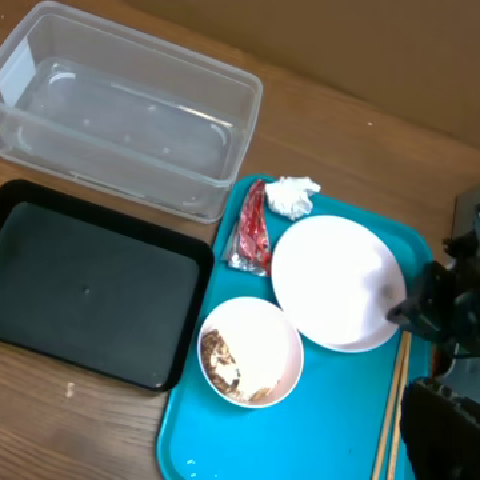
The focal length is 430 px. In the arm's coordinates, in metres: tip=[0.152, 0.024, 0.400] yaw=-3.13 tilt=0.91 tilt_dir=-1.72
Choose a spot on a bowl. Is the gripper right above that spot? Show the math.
Bowl: pixel (247, 320)
Spot straight below the gripper: (113, 430)
Offset right in the picture ≈ 0.143 m
Offset up in the picture ≈ 0.121 m
Picture right, in the arm's axes = (cos(yaw), sin(yaw)) = (cos(-3.13), sin(-3.13)) = (-1.000, -0.012)
Picture up, in the arm's axes = (-sin(yaw), cos(yaw)) = (0.012, -1.000)
Move = offset right × picture right + offset up × picture up = 0.143 × (-1.000, -0.012) + 0.121 × (0.012, -1.000) = (-0.142, -0.123) m
New position = tip + move = (0.152, 0.024) + (-0.142, -0.123) = (0.010, -0.099) m
Distance to move = √((-0.142)² + (-0.123)²) = 0.188 m
Lined up (within 0.02 m)? 0.188 ≥ 0.02, so no
